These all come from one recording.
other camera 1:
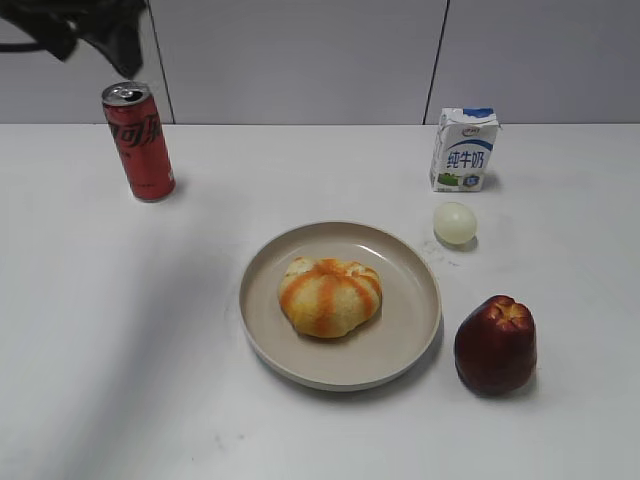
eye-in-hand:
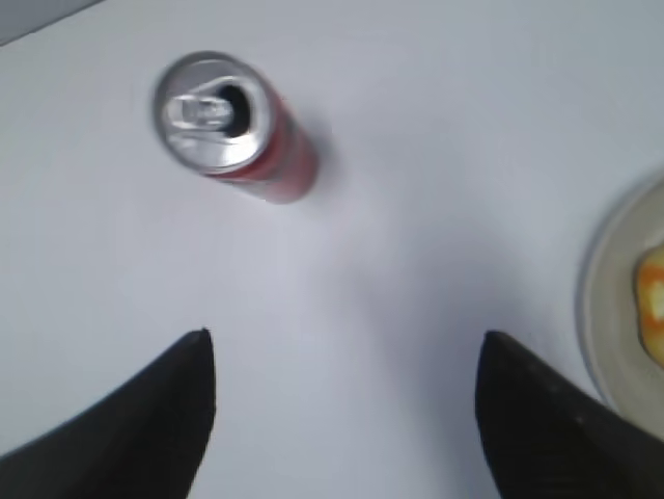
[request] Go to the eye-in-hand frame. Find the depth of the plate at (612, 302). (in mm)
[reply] roughly 312mm
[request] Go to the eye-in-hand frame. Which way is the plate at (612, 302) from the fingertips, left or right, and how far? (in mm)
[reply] 167mm right
